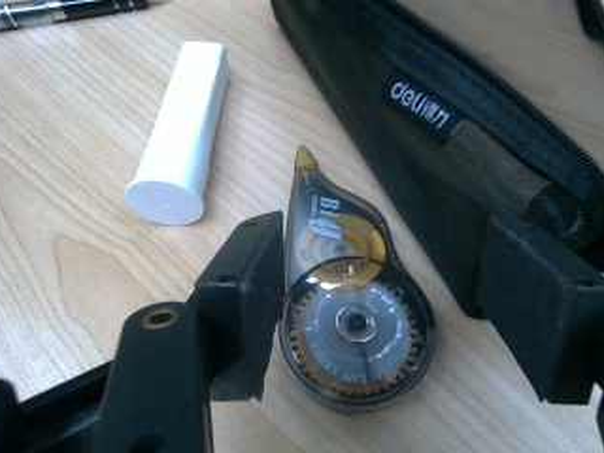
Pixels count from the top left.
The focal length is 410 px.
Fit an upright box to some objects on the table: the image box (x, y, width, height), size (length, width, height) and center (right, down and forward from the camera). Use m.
1. white eraser stick: [125, 42, 105, 183]; [0.088, 0.025, 0.024]; [-0.046, -0.042, 0.176] m

